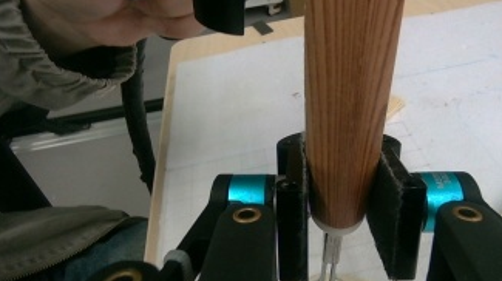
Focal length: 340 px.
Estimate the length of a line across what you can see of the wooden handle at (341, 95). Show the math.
Physical size ≈ 2.0 cm
Edge pixels: (306, 95), (388, 97)
Size in pixels = √((388 − 306)² + (97 − 95)²) = 82 px
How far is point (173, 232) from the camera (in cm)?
27.8
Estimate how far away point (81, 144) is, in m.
1.378
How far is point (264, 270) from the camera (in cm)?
5.5
